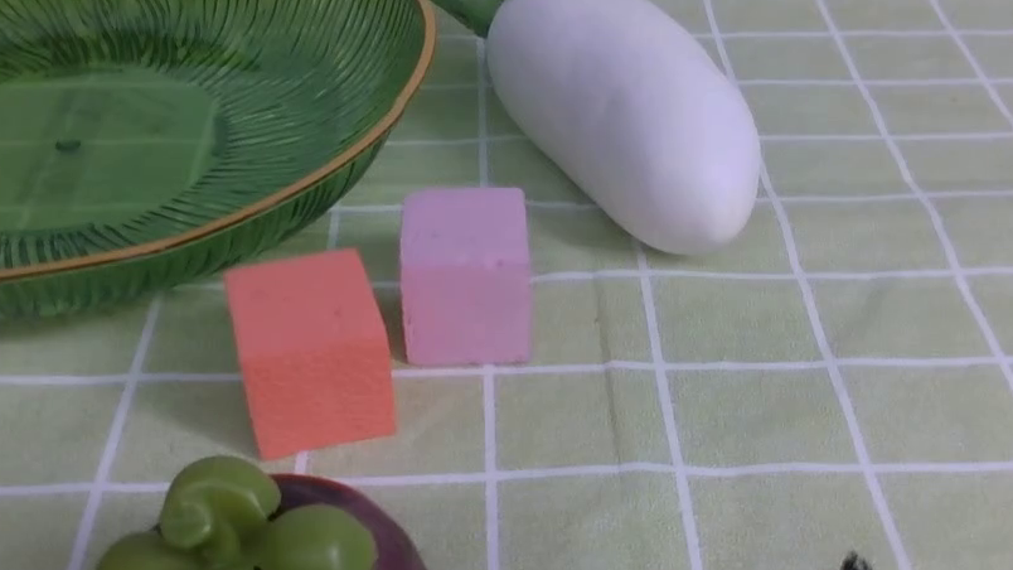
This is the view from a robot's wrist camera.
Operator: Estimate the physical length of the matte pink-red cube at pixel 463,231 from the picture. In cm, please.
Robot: about 4.8 cm
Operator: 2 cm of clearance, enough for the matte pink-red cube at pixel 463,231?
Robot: no
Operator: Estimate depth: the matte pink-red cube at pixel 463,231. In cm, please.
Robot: about 29.9 cm
